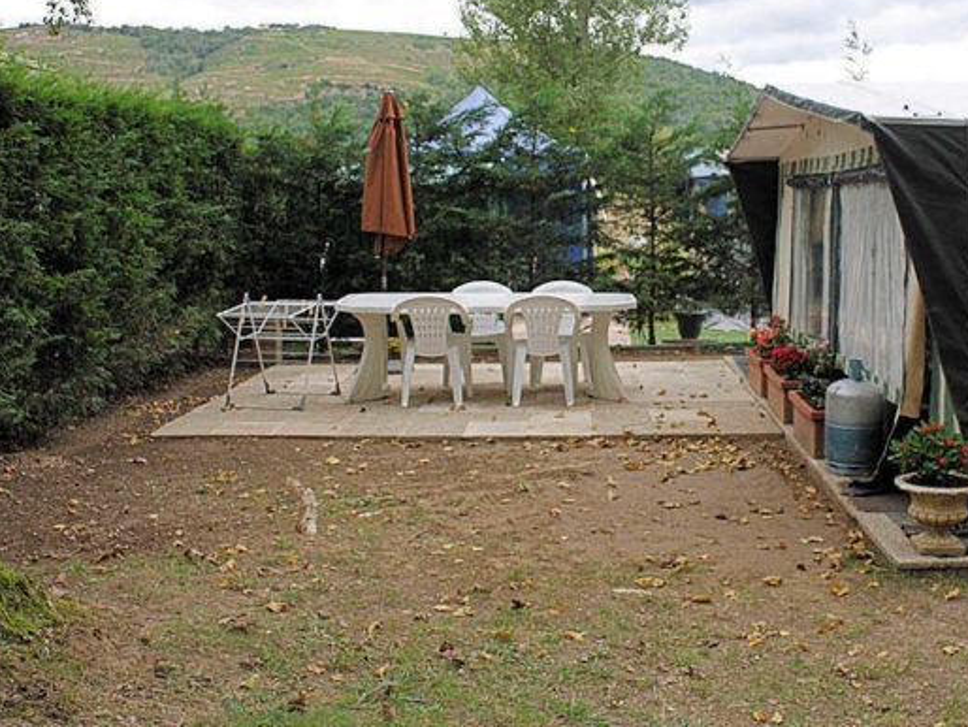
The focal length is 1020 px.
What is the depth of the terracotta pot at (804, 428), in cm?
564.5
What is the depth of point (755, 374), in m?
7.65
